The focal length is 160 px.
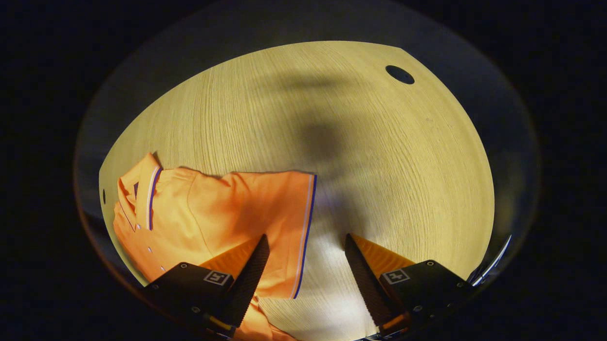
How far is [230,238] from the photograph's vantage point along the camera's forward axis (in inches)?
4.82

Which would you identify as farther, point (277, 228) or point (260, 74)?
point (260, 74)

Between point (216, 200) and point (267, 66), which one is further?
point (267, 66)

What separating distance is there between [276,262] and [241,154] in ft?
0.389

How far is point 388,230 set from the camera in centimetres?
11.6

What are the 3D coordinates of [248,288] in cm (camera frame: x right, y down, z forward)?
(-3.6, 8.7, 6.9)

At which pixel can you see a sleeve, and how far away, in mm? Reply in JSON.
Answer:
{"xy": [264, 211], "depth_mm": 128}

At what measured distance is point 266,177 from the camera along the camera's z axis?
132 millimetres

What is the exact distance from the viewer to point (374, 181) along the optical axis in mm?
125

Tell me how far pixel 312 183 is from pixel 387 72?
200mm

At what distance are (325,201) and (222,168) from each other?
101 mm

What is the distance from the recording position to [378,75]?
0.148 meters

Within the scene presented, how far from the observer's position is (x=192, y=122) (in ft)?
0.490

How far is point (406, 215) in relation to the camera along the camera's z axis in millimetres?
118

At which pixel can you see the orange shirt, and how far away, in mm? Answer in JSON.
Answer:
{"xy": [186, 220], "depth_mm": 125}

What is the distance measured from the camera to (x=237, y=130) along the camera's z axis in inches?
5.59

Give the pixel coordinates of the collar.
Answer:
(140, 191)

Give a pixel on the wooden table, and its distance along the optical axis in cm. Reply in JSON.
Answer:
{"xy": [360, 142], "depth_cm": 13.2}

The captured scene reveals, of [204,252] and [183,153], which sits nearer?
[204,252]

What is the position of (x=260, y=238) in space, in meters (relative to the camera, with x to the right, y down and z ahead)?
(-0.037, 0.066, 0.118)

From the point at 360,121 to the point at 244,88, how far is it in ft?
0.457
